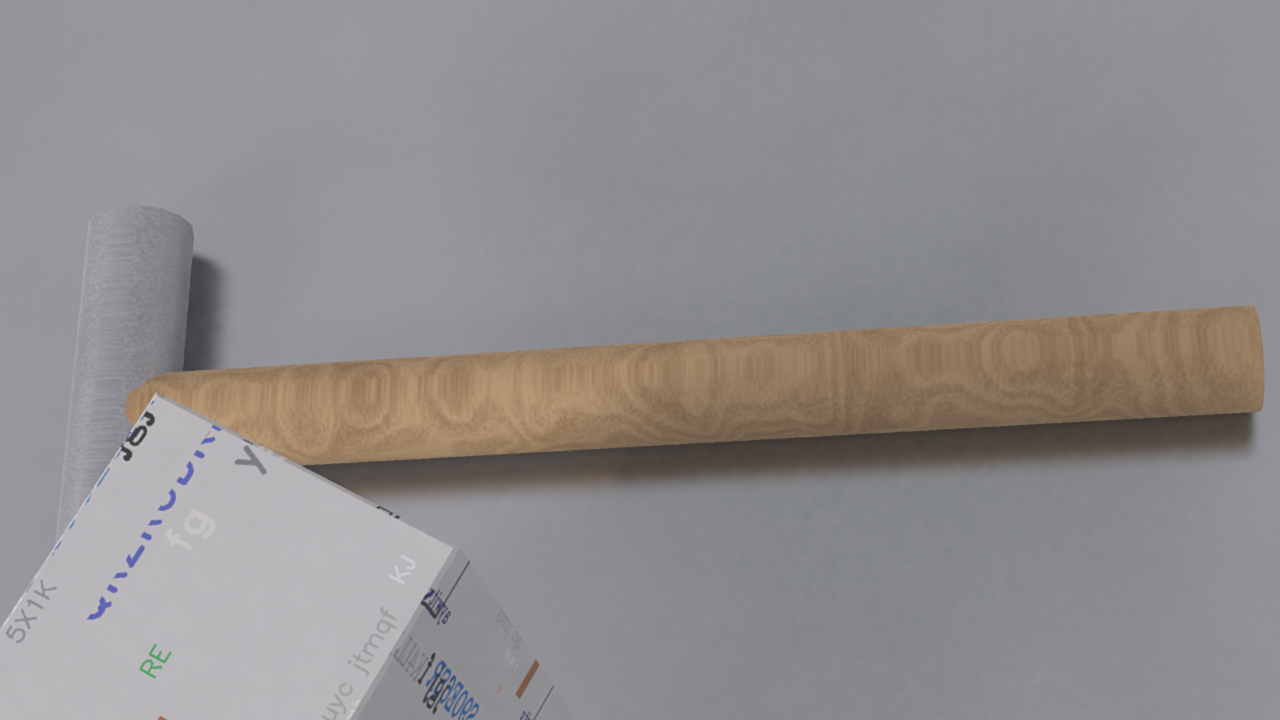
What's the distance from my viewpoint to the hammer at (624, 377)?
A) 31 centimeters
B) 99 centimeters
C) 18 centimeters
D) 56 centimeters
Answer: D
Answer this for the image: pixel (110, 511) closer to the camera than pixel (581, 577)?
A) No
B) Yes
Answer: B
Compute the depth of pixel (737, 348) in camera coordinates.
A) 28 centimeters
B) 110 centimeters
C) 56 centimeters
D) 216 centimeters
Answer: C
